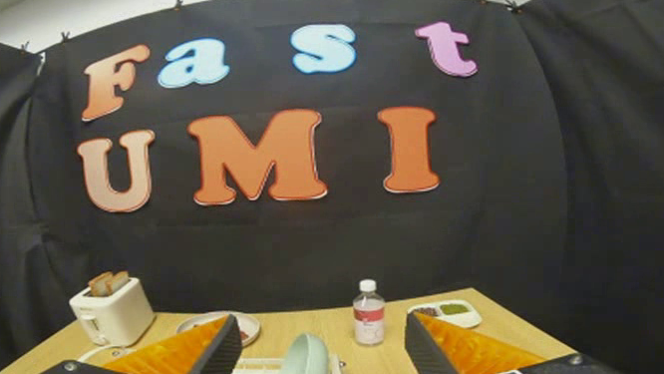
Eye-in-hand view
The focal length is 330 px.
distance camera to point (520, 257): 84.9 cm.
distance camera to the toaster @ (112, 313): 51.1 cm.
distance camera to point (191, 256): 81.3 cm.
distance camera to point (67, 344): 49.7 cm.
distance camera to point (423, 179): 83.4 cm.
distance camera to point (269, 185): 81.1 cm.
